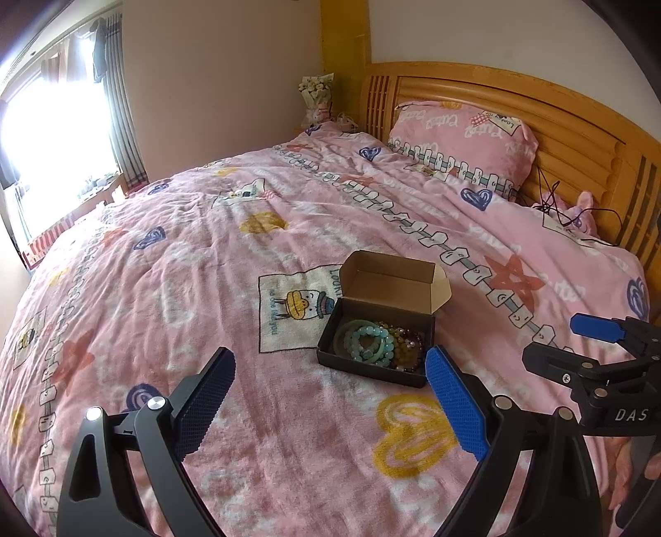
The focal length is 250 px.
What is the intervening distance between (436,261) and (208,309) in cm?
44.9

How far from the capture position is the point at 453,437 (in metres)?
0.243

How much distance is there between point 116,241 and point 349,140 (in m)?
1.111

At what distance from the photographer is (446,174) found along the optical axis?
80.0cm

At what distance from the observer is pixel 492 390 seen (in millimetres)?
276

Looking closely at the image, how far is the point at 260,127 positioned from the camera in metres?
1.591

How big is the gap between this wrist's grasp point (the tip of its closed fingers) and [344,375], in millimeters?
219

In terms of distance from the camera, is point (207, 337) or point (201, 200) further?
point (201, 200)

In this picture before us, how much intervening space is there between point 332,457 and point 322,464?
0.050ft

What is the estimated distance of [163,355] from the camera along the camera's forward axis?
0.344 metres

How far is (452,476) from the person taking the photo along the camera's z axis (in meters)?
0.209

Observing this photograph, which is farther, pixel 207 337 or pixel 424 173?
pixel 424 173

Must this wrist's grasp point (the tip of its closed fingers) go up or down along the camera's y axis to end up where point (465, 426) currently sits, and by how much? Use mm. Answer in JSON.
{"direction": "down", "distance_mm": 18}

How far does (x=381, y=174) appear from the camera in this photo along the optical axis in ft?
2.752

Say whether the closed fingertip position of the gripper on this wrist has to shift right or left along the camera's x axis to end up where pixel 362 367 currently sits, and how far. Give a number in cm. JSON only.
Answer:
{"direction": "right", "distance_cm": 4.4}

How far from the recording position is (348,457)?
25.0 cm

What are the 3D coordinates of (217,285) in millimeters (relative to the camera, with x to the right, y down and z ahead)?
(-215, 1, 460)

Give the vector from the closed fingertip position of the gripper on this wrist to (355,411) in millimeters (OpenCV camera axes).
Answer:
(33, 123, 158)

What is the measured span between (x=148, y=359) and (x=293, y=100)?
6.391 feet

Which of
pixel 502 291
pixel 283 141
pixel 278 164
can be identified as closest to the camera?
pixel 502 291

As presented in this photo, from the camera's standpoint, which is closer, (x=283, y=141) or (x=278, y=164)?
(x=278, y=164)

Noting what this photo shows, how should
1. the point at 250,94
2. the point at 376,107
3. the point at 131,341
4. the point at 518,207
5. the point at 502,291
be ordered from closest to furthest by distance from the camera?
the point at 131,341
the point at 502,291
the point at 518,207
the point at 376,107
the point at 250,94

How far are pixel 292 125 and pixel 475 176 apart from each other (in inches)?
58.71

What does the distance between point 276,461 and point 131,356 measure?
1.020 ft

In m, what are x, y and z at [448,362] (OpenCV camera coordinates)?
(0.051, 0.033, 0.097)

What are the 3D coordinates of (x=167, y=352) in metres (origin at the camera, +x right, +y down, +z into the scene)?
(-0.268, 0.113, 0.348)

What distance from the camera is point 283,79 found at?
142.5 cm
